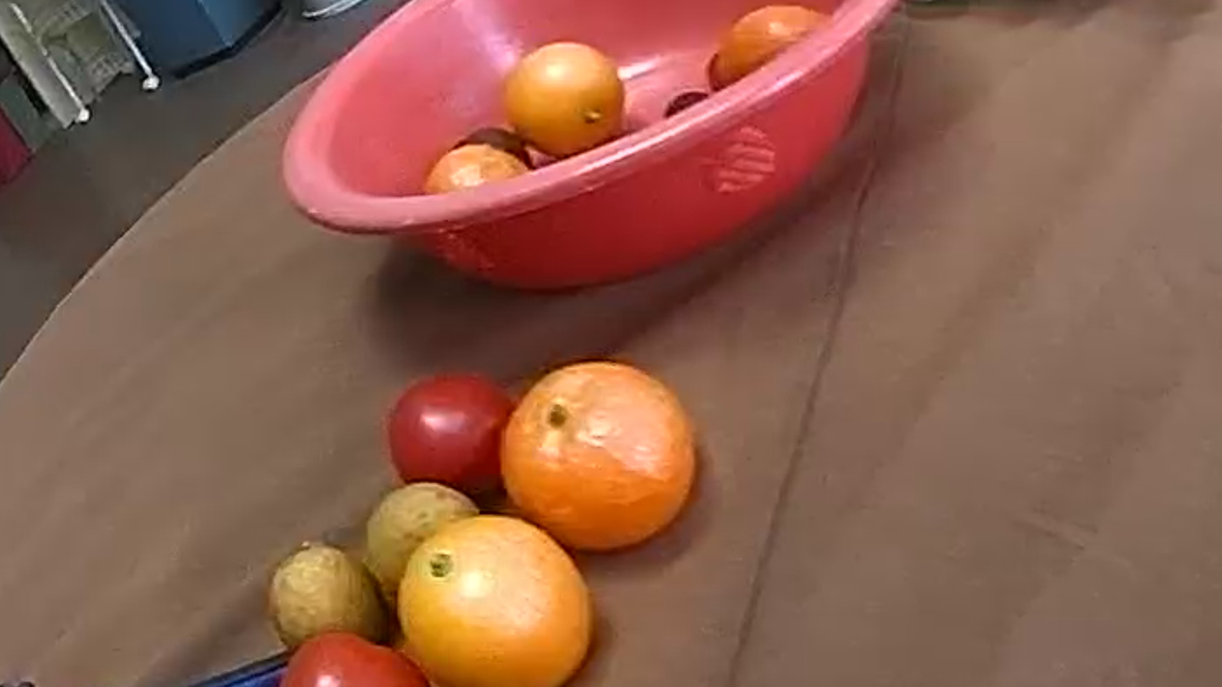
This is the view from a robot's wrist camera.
Width of the small orange located at (595, 447) please.
a. 18.0 cm b. 8.4 cm c. 3.9 cm d. 1.8 cm
c.
